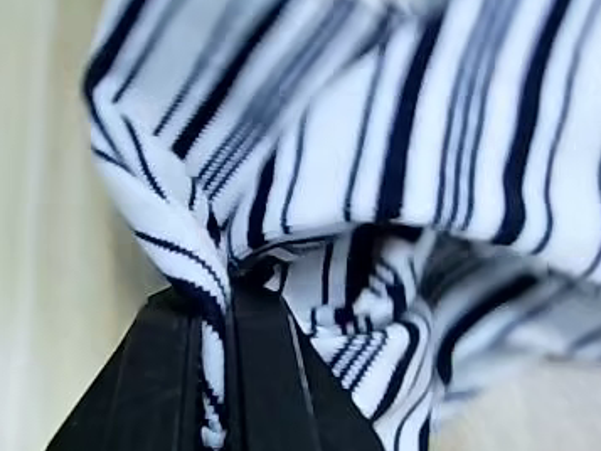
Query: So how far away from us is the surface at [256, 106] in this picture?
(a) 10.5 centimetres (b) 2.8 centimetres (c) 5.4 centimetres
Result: a
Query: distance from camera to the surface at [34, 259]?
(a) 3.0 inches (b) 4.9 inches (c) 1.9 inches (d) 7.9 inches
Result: b
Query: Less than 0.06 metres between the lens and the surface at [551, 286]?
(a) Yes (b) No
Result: b
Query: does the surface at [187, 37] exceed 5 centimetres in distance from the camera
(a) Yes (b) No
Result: a
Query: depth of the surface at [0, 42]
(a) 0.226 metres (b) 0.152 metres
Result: b
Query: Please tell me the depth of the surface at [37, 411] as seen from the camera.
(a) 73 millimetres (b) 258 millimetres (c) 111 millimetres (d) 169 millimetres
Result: c
